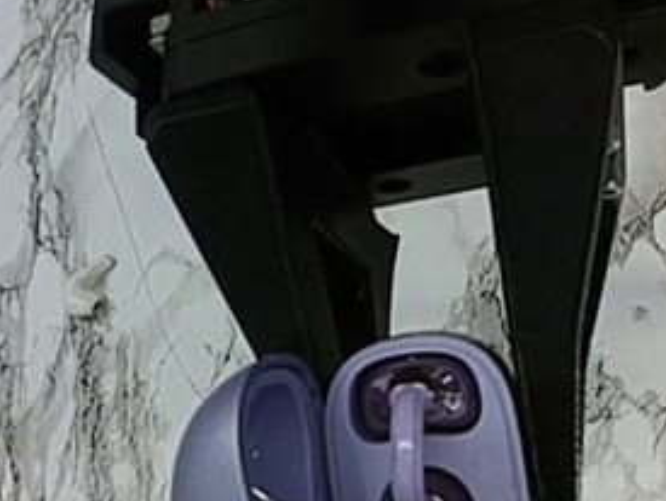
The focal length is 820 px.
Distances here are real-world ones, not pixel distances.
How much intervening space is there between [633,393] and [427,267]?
91mm

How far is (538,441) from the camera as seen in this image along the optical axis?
10.9 cm

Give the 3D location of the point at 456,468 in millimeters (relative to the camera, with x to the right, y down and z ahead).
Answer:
(16, 29, 105)

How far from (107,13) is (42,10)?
0.371m

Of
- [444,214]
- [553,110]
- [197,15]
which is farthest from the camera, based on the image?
[444,214]

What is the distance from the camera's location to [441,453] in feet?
0.349

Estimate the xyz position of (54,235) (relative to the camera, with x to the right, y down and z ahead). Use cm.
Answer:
(-13.6, -0.7, 38.5)

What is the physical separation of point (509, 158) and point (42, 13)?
43.0cm

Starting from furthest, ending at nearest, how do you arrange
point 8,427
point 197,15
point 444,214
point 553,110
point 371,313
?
point 8,427 > point 444,214 > point 371,313 > point 197,15 > point 553,110

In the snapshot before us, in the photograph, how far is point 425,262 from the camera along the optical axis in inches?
12.22

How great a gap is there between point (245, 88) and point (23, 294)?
0.964 feet

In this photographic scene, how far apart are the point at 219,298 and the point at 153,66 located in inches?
8.07

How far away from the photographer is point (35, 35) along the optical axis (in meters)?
0.457

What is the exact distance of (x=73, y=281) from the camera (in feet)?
1.195

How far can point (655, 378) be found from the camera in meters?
0.263

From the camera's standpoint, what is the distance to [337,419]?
0.111 meters

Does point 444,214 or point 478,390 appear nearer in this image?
point 478,390

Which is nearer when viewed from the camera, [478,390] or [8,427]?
[478,390]

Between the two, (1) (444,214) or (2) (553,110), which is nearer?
(2) (553,110)

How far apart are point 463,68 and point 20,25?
0.418 metres

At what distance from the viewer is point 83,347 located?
0.352 m

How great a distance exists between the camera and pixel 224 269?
0.122 meters

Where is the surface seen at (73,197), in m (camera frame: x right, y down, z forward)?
(-0.128, -0.026, 0.390)
